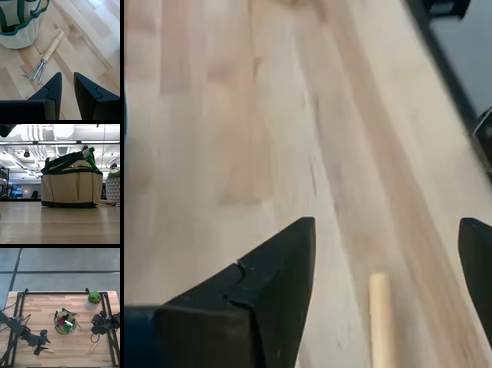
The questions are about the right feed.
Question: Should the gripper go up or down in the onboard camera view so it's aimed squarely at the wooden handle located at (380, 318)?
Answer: Down.

